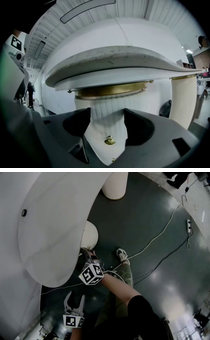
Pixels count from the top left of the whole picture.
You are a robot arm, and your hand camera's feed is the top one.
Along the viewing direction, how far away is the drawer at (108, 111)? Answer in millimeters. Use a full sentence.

From the viewpoint of this photo, the drawer at (108, 111) is 96 millimeters away.

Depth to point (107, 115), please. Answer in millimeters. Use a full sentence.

From the lens, point (107, 115) is about 96 millimeters away.

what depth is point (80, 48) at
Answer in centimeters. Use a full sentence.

The camera sees point (80, 48) at a depth of 83.0 centimeters.

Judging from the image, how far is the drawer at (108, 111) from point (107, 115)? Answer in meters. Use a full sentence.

The real-world distance between the drawer at (108, 111) and point (107, 115) is approximately 0.009 meters.

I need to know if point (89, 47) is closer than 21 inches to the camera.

No

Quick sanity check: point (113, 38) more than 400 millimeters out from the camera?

Yes

